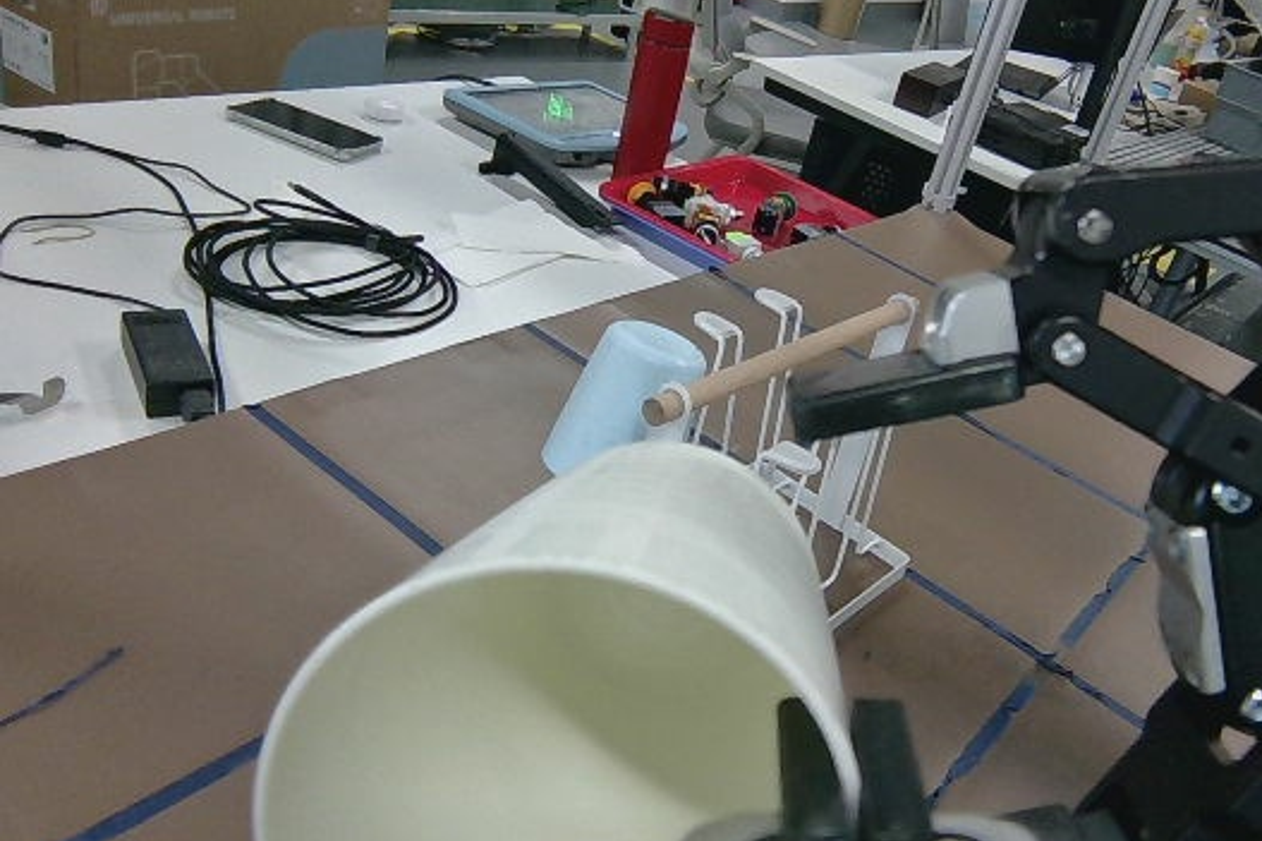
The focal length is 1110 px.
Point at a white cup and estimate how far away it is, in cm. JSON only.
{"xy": [556, 700], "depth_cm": 19.7}
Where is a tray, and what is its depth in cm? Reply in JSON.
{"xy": [736, 183], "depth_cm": 148.6}
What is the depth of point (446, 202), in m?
1.236
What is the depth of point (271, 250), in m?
1.033
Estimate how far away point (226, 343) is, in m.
0.892
